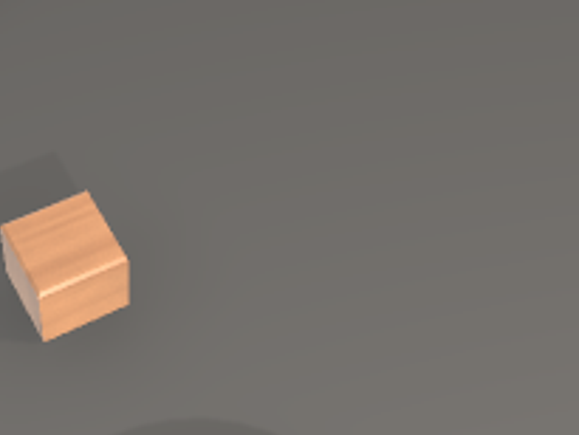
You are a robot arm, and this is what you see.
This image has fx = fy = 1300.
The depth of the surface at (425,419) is 40.8 cm.
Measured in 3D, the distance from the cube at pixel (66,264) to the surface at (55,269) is 0.4 cm.
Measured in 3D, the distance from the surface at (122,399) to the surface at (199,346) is 2.9 cm.
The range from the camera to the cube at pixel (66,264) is 39.5 cm.
